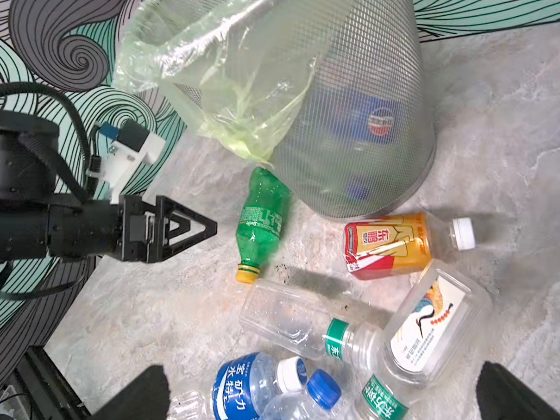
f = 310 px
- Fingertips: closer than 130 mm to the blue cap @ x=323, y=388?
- no
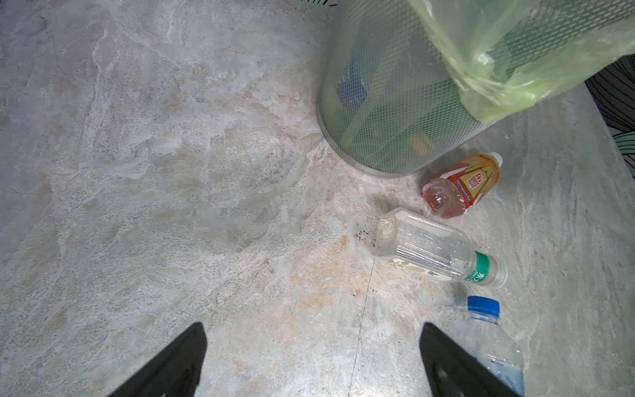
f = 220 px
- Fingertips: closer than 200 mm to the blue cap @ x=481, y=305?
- no
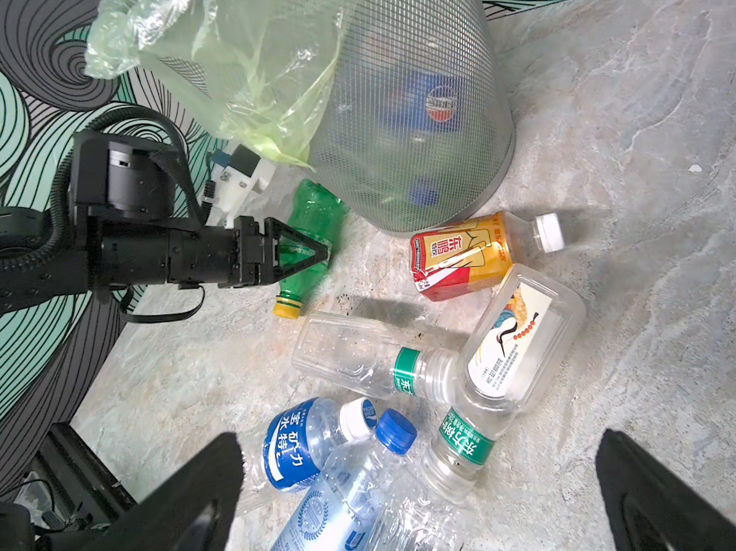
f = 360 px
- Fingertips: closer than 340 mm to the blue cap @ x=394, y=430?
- yes
